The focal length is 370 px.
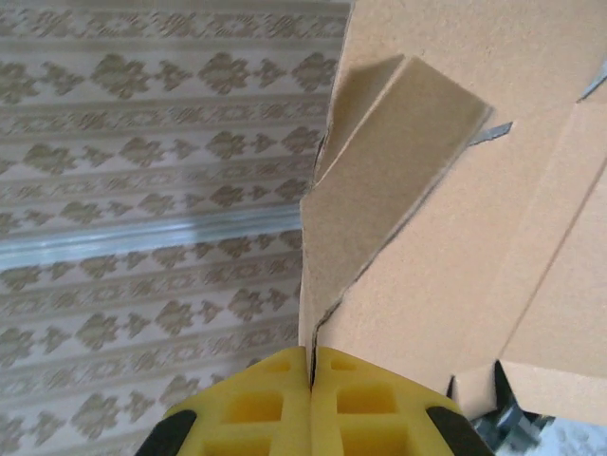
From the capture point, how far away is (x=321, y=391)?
7.0 centimetres

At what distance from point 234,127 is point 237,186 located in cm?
15.7

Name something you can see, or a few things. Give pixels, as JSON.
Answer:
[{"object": "box", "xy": [456, 237]}]

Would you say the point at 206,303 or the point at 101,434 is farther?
the point at 206,303

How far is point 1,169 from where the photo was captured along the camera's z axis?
0.560m

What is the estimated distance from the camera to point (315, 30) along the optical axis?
50.2 cm

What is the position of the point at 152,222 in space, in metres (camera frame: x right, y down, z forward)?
(-0.319, -0.010, 0.764)

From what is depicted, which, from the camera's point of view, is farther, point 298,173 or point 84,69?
point 298,173

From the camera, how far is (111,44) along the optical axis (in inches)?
17.61

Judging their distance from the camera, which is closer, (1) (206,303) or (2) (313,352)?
(2) (313,352)

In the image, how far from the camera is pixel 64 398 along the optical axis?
23.84 inches

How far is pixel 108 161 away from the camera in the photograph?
1.971 feet

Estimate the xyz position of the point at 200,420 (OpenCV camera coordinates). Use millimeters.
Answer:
(-18, 32, 62)

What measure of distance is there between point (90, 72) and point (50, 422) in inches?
21.22

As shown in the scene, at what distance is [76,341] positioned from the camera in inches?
25.79

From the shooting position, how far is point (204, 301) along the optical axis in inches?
28.78

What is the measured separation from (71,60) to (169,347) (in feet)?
1.580

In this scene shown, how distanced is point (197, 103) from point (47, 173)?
0.275 meters
